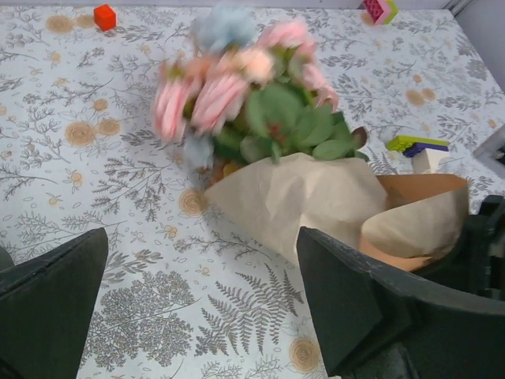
What's the lateral misalignment of the paper at x=392, y=215 relative to the jaws? (Unit: mm)
Answer:
right 149 mm
Is the gripper going to be short of the paper at x=392, y=215 even after moving 160 mm in the direction it points? Reply YES or NO.
Answer:
NO
